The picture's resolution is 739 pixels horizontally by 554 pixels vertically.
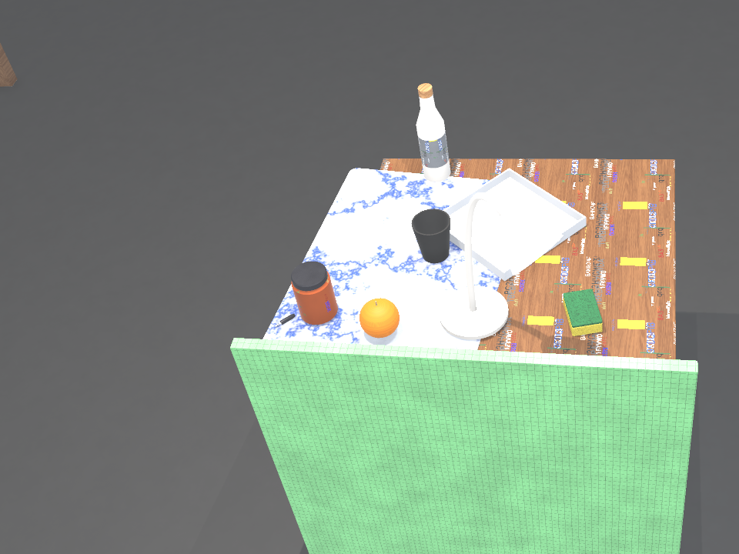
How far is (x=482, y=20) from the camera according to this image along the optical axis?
3.916 metres

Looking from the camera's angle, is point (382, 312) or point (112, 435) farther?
point (112, 435)

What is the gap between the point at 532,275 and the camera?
2028mm

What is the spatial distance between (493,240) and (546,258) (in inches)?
4.68

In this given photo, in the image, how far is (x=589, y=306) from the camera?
1906 millimetres

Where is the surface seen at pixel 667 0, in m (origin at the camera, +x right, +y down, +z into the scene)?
(1.105, -1.025, 3.812)

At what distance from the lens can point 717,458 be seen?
241.3cm

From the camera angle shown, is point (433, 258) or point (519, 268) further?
point (433, 258)

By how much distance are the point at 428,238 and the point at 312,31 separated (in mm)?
2238

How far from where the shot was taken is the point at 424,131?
2.179 metres

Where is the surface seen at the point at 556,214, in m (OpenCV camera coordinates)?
(0.389, -0.130, 2.133)

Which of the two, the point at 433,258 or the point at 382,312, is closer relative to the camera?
the point at 382,312

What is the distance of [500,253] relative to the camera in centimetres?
207.8

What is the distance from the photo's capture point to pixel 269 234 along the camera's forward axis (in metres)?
3.234

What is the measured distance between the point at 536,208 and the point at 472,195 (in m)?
0.140

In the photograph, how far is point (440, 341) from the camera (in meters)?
1.853

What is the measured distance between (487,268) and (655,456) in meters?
0.638
